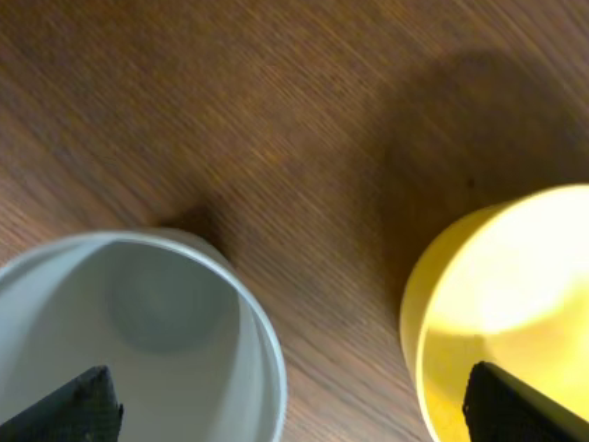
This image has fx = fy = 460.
<question>Tell me how far into the scene the white cup at (162, 312) sits, measured from the camera.</question>
<answer>Approximately 0.185 m.</answer>
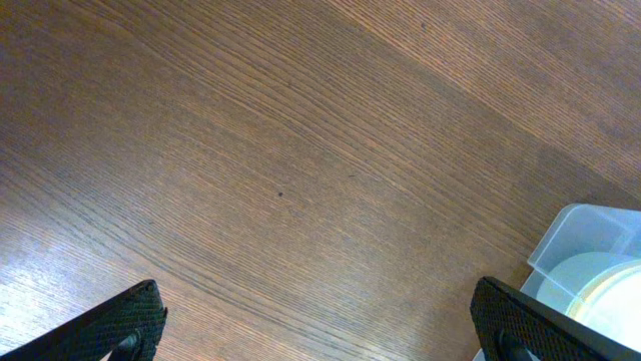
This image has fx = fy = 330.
<question>Tell me how far into the scene the container at (586, 236) sits, measured from the camera.</question>
<answer>Approximately 0.302 m.</answer>
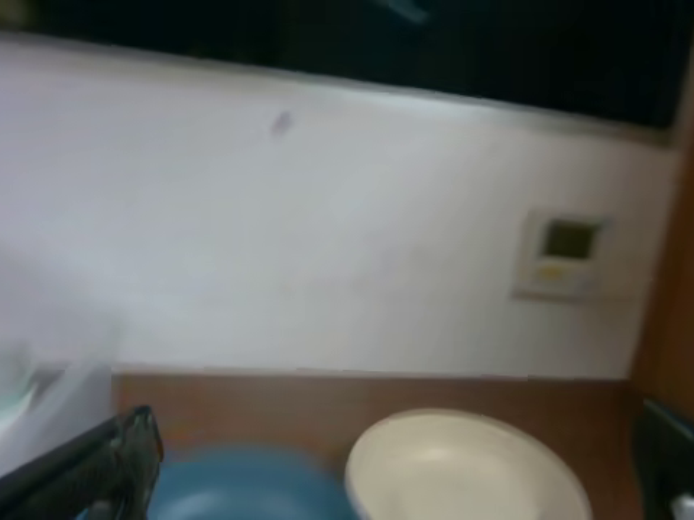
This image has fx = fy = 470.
<question>Tell me how far into the scene the cream bowl at (469, 462) sits, measured from the camera.</question>
<answer>Approximately 0.471 m.</answer>
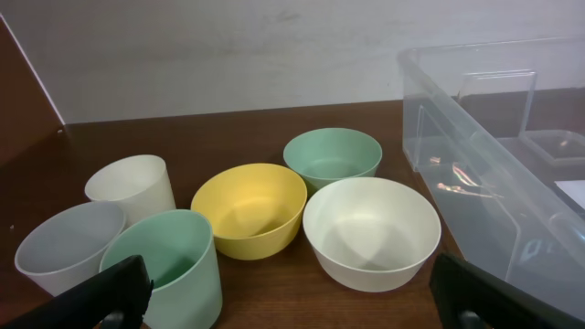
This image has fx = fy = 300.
<question>Tell me how far into the scene point (74, 248) sits, measured from the camera.</question>
<answer>Approximately 0.259 m.</answer>
